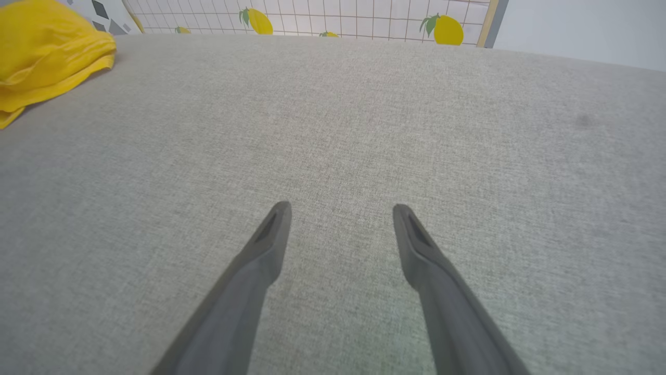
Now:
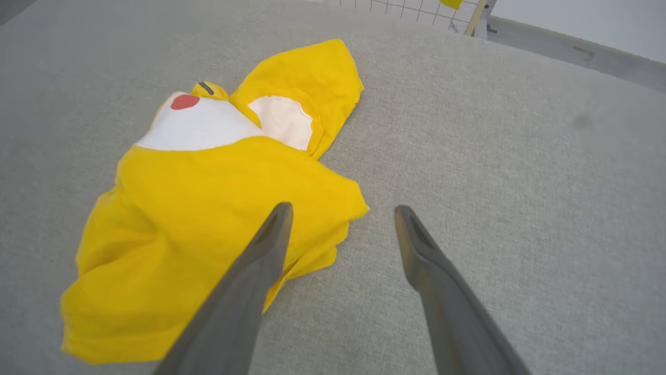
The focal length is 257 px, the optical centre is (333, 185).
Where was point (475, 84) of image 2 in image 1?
[502, 78]
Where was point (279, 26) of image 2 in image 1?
[271, 51]
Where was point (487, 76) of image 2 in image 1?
[514, 71]
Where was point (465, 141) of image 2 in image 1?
[509, 134]
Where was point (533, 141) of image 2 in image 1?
[601, 129]
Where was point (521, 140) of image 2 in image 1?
[585, 129]
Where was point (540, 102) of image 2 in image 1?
[591, 91]
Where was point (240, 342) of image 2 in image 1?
on the gripper
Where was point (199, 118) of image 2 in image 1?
moved
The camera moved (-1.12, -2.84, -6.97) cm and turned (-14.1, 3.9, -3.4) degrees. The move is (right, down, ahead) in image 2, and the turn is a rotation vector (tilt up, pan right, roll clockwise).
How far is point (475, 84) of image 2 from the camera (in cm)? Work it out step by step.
In image 1: (502, 78)
Lens distortion: small
With the camera's turn undone = (502, 78) rotated by (14.1, -3.9, 3.4) degrees = (508, 12)
Shift in y = 12 - 84 = -72 px
Pixels from centre = 12 - 185 = -173 px
Depth = (focal length × move down - pixels from centre × move ahead) / shift = (257 × (-2.84) - (-173) × (-6.97)) / (-72) = (-729.88 - 1205.81) / (-72) = -1935.69 / (-72) = 26.9 cm
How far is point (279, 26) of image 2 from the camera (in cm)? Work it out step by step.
In image 1: (271, 51)
Lens distortion: small
With the camera's turn undone = (271, 51) rotated by (14.1, -3.9, 3.4) degrees = (250, -53)
Shift in y = -53 - 26 = -79 px
Pixels from centre = -53 - 185 = -238 px
Depth = (focal length × move down - pixels from centre × move ahead) / shift = (257 × (-2.84) - (-238) × (-6.97)) / (-79) = (-729.88 - 1658.86) / (-79) = -2388.74 / (-79) = 30.2 cm
